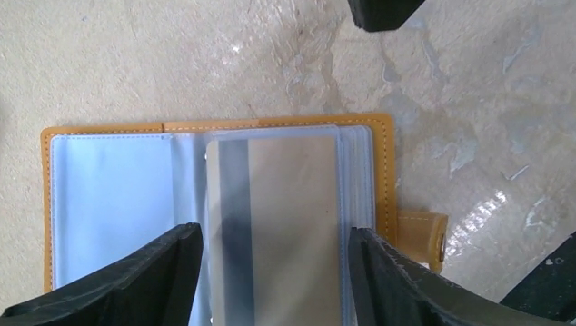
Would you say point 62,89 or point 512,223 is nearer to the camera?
point 512,223

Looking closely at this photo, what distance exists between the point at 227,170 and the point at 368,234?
66 millimetres

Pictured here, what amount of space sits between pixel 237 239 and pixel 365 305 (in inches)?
2.58

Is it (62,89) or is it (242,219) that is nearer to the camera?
(242,219)

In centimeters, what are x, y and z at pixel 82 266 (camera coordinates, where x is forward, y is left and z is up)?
(17.5, 9.2, -4.7)

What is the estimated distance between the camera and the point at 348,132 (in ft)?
0.564

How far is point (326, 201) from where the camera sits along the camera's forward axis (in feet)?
0.523

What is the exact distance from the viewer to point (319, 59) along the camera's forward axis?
17.5cm

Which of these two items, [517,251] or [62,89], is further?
[62,89]

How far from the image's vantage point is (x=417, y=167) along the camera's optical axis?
16.9 cm

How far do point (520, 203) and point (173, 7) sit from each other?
0.178m

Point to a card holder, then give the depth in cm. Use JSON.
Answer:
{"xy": [122, 212], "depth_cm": 17.5}

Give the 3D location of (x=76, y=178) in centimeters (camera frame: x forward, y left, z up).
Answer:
(17.8, 9.6, -0.7)

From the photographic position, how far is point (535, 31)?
16.5cm

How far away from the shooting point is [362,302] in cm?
12.3

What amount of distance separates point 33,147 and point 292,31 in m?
0.135

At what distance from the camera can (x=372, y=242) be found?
4.70 inches

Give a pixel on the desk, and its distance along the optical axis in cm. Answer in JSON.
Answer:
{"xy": [176, 31], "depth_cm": 18.2}

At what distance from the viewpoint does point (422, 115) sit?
170mm

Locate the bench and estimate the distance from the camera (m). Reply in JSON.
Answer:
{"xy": [85, 40], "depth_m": 0.187}
